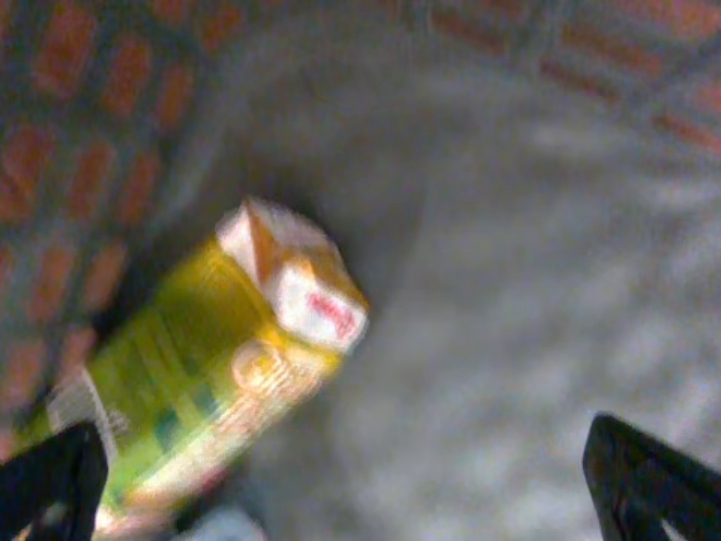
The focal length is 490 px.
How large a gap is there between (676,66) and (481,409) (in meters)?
0.13

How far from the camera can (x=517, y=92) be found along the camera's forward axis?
167 millimetres

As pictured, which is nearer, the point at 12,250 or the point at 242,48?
the point at 12,250

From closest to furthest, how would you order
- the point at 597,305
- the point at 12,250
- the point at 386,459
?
the point at 12,250
the point at 597,305
the point at 386,459

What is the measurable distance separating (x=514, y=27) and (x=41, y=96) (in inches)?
5.45

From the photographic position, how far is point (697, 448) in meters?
0.17

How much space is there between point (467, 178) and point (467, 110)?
0.02 meters

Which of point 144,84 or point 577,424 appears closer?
point 144,84

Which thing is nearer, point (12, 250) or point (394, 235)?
point (12, 250)

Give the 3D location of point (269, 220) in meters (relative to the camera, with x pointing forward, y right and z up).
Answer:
(0.171, -0.032, 0.018)

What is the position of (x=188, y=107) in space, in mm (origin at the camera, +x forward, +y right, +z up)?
(175, -63, 59)

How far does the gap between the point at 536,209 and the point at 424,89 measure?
5.8cm

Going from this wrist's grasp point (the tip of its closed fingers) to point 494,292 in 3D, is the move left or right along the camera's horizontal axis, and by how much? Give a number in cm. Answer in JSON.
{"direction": "right", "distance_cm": 5.2}

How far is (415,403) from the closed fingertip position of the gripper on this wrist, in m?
0.10

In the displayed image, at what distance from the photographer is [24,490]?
0.07m

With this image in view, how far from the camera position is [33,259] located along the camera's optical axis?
0.501 ft

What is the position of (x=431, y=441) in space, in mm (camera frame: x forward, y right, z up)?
(191, 28, -67)

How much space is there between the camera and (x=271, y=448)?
7.86 inches

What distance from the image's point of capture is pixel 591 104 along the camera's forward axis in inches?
6.38

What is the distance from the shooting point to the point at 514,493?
7.41 inches

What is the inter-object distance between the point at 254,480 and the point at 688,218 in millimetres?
190

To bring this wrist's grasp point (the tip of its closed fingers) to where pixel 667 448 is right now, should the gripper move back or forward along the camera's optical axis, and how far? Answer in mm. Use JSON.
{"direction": "back", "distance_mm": 17}

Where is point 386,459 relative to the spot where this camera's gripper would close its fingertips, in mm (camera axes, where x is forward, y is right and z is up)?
(100, 14, -41)

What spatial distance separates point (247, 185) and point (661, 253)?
148 mm

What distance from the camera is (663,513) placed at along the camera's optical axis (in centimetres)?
7.1

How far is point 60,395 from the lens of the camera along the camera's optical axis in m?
0.18

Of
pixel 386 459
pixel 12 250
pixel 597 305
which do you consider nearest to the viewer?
pixel 12 250
